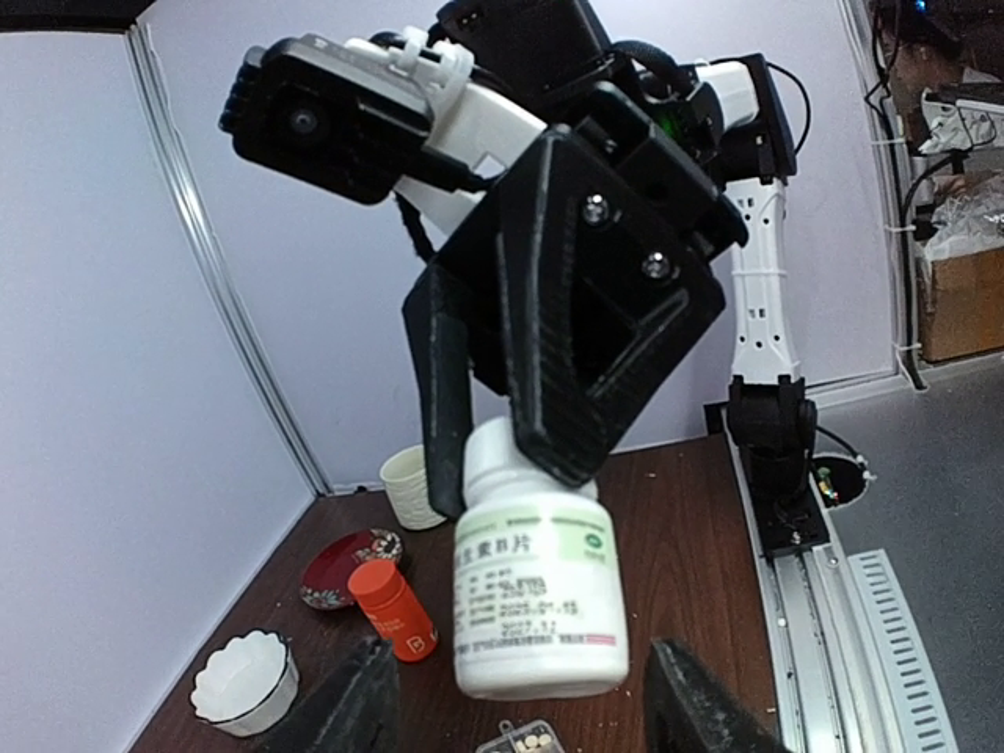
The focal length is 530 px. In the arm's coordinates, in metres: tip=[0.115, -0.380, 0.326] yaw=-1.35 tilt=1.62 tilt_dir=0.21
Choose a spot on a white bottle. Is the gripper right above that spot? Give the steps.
White bottle: pixel (538, 600)
Spot straight below the gripper: (522, 666)
Error right in the picture ≈ 0.010 m
Error up in the picture ≈ -0.008 m, after correcting for the viewing angle (in raw pixels, the point is above the landing spot)
Picture right, in the arm's axes = (cos(yaw), sin(yaw)) = (cos(-1.35), sin(-1.35)) = (0.219, -0.976)
Picture up, in the arm's axes = (-sin(yaw), cos(yaw)) = (0.976, 0.219)
Move = error right × picture right + error up × picture up = 0.010 × (0.219, -0.976) + (-0.008) × (0.976, 0.219) = (-0.006, -0.012) m
New position = tip + move = (0.115, -0.380) + (-0.006, -0.012) = (0.109, -0.392) m
Distance to move = √((-0.006)² + (-0.012)²) = 0.013 m
Lined up (within 0.02 m)? 0.013 < 0.02, so yes
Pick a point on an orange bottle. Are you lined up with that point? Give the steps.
Orange bottle: pixel (385, 596)
Spot straight below the gripper: (522, 666)
Error right in the picture ≈ -0.205 m
Error up in the picture ≈ 0.289 m
Picture right, in the arm's axes = (cos(yaw), sin(yaw)) = (cos(-1.35), sin(-1.35)) = (0.219, -0.976)
Picture up, in the arm's axes = (-sin(yaw), cos(yaw)) = (0.976, 0.219)
Move = error right × picture right + error up × picture up = -0.205 × (0.219, -0.976) + 0.289 × (0.976, 0.219) = (0.237, 0.263) m
New position = tip + move = (0.115, -0.380) + (0.237, 0.263) = (0.352, -0.117) m
Distance to move = √(0.237² + 0.263²) = 0.354 m
Lined up (within 0.02 m)? 0.354 ≥ 0.02, so no
